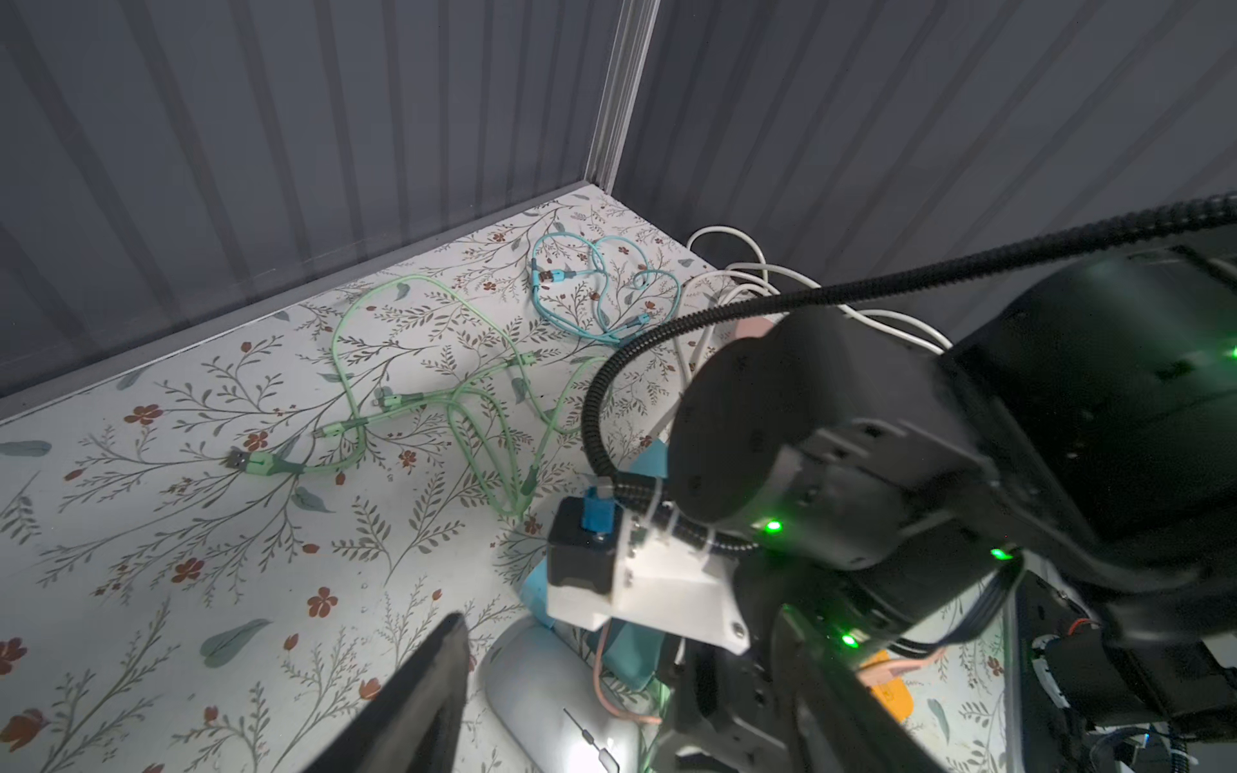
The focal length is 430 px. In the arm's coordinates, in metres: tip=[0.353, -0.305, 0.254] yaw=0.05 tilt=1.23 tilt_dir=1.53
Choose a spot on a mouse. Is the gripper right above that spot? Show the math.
Mouse: at (555, 697)
Where the gripper would land: (521, 747)
Error right in the image: about 0.016 m
Error up in the image: about 0.022 m
Image right, in the arm's axes = (cos(yaw), sin(yaw)) = (cos(0.05), sin(0.05)) = (0.999, 0.050)
Image up, in the arm's axes = (-sin(yaw), cos(yaw)) = (-0.050, 0.999)
Move = error right * image right + error up * image up = 0.016 * (0.999, 0.050) + 0.022 * (-0.050, 0.999) = (0.015, 0.023) m
Target = tip + move = (0.353, -0.305) + (0.015, 0.023) = (0.368, -0.282) m
Distance to move = sqrt(0.015^2 + 0.023^2) = 0.027 m
Lined up (within 0.02 m)? 0.027 >= 0.02, so no
